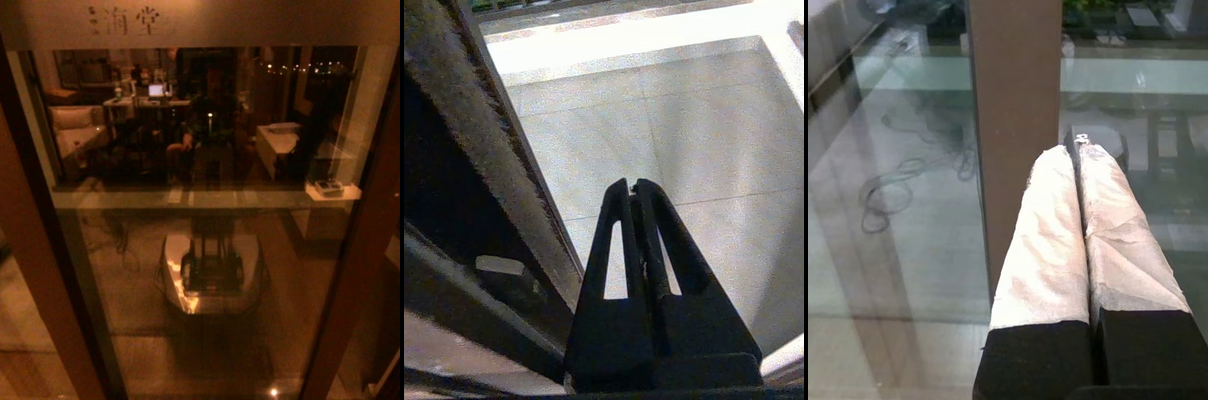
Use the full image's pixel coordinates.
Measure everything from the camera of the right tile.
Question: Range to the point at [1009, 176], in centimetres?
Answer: About 46.6 centimetres

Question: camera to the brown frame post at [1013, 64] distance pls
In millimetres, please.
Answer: About 394 millimetres

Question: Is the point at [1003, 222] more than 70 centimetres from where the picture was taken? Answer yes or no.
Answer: No

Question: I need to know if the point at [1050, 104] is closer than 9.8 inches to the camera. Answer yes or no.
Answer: No

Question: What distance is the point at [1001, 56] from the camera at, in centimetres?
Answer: About 39.0 centimetres

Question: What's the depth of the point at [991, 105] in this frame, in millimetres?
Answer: About 419 millimetres

